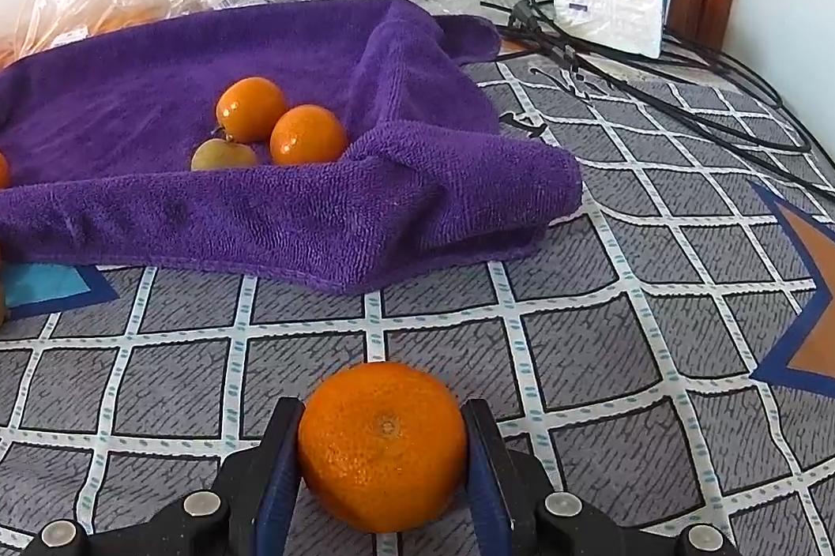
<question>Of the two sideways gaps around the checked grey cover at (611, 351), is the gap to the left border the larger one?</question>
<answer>yes</answer>
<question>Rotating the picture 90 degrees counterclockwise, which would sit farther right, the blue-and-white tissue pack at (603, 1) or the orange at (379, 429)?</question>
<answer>the orange</answer>
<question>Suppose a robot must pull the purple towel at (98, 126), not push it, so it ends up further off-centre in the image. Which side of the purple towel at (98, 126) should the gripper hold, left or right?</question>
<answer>left</answer>
